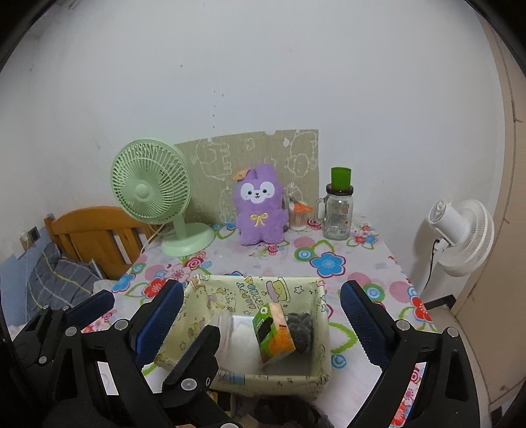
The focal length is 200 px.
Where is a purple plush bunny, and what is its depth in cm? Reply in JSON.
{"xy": [260, 207], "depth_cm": 51.5}
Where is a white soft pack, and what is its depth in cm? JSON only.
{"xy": [243, 336], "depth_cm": 27.0}
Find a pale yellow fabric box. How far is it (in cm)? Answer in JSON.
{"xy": [197, 296], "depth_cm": 28.9}
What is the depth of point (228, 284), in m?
0.29
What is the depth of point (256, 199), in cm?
52.1
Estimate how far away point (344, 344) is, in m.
0.26
